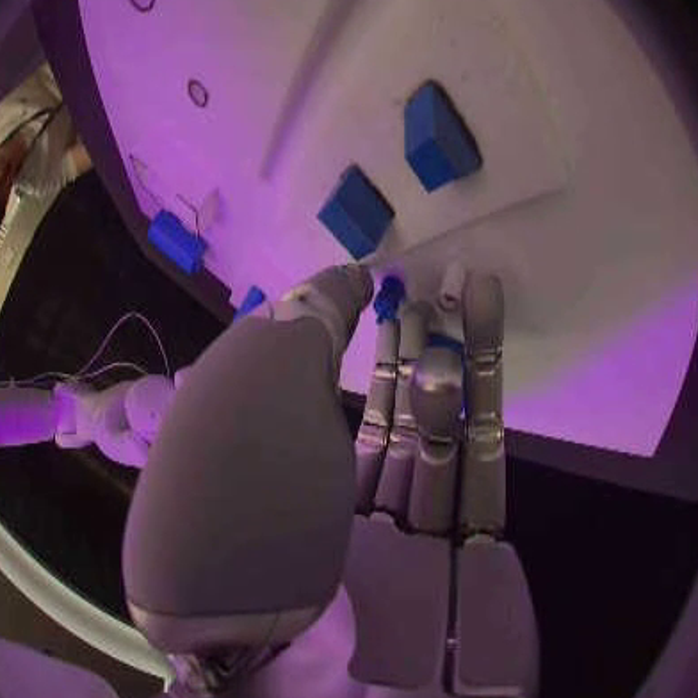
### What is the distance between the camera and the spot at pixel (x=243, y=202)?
Relative to the camera, the spot at pixel (x=243, y=202) sits at a depth of 13.2 cm.

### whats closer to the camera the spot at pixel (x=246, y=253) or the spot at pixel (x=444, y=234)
Of the spot at pixel (x=246, y=253) and the spot at pixel (x=444, y=234), the lower depth value goes to the spot at pixel (x=444, y=234).

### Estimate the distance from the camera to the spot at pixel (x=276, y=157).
The spot at pixel (x=276, y=157) appears at a camera distance of 9.5 cm.

